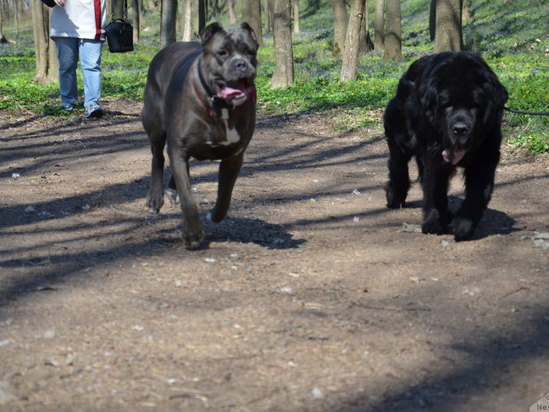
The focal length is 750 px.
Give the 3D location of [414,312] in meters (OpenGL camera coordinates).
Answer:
(0.82, -0.62, -4.45)

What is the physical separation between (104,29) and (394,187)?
6.80 meters

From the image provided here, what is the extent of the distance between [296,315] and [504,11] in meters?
33.5

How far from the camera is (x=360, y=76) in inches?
671

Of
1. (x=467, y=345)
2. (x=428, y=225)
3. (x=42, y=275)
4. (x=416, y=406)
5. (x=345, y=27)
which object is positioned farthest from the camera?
(x=345, y=27)

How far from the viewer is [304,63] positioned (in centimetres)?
2341

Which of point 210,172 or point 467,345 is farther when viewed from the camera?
point 210,172

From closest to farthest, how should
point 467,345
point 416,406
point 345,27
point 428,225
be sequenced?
point 416,406 < point 467,345 < point 428,225 < point 345,27

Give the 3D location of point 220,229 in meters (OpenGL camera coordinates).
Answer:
(-0.46, -0.20, -6.38)

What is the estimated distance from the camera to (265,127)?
1261 cm

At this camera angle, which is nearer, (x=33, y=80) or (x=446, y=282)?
(x=446, y=282)

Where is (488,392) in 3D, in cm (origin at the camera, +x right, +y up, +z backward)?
(96, -84, -339)

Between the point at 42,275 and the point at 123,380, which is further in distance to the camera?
the point at 42,275

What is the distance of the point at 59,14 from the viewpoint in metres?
11.8

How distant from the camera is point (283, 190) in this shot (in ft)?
26.6

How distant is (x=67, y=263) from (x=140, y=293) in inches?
32.2

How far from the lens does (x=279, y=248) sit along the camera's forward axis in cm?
583

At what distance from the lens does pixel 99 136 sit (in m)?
11.3

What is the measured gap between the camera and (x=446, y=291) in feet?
15.9

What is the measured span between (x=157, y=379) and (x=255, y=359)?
521mm

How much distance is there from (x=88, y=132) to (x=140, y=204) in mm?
4844

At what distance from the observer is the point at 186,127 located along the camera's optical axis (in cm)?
531

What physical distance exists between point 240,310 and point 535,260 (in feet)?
7.75
